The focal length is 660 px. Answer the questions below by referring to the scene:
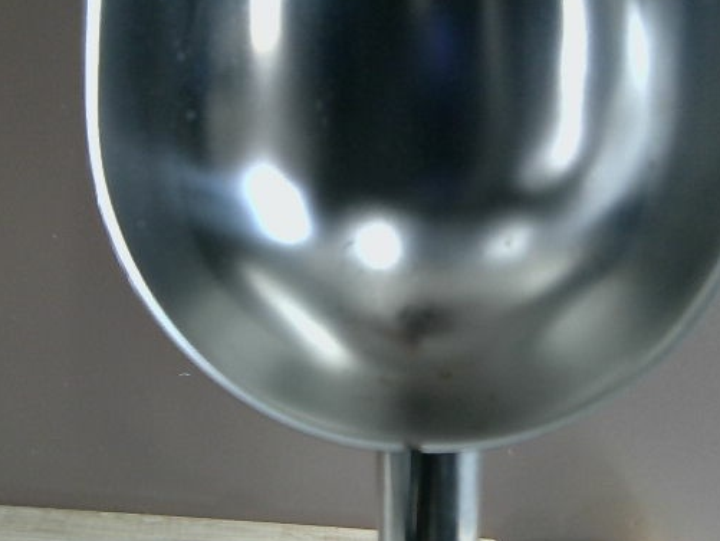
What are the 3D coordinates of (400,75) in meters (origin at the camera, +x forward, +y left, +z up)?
(0.135, -0.008, 0.039)

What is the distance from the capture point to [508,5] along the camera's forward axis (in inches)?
5.26

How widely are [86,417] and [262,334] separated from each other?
26.1cm

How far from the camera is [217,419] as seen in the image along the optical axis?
0.353 metres

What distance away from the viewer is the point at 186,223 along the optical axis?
0.125 m

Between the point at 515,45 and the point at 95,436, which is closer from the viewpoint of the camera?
the point at 515,45

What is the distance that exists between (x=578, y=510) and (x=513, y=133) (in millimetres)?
339

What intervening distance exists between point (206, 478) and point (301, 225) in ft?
0.902

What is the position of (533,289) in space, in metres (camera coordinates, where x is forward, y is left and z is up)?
(0.130, -0.034, -0.004)

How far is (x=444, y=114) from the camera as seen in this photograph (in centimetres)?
13.6

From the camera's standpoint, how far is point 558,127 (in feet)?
0.442

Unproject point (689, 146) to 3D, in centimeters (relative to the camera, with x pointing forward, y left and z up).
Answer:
(13.2, -6.5, 2.5)

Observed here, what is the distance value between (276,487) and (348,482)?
0.041 m

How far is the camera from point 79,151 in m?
0.294

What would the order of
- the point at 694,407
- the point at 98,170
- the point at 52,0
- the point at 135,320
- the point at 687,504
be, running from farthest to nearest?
the point at 687,504 > the point at 694,407 > the point at 135,320 > the point at 52,0 > the point at 98,170

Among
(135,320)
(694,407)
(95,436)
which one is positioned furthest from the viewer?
(694,407)

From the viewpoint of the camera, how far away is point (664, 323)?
4.97 inches

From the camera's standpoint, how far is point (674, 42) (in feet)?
0.432

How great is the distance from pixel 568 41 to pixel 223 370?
0.094 meters

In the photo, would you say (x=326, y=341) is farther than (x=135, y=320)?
No

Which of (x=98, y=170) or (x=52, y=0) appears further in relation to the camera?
(x=52, y=0)

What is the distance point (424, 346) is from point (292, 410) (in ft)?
0.091

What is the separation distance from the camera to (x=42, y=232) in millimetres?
306
